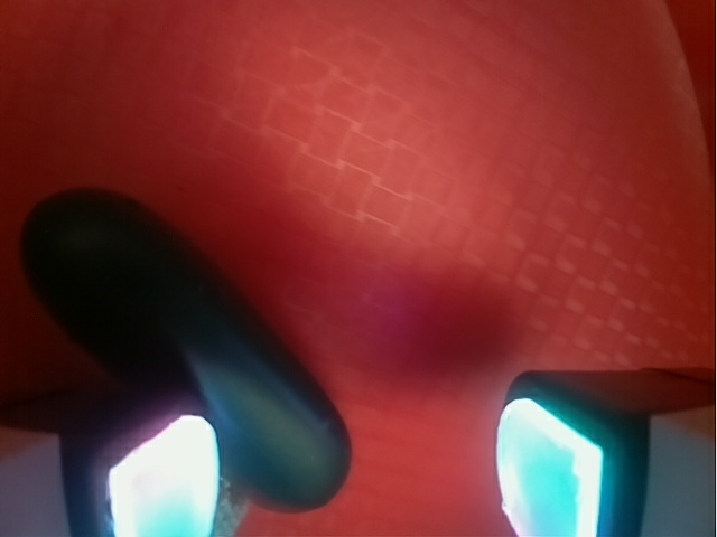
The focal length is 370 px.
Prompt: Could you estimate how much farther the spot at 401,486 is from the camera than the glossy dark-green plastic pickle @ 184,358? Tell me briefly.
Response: Depth difference is 0.023 metres.

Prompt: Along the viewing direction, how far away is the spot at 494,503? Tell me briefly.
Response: 0.104 metres from the camera.

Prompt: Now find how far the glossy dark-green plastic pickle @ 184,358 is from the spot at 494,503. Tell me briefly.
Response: Best guess: 0.097 metres.

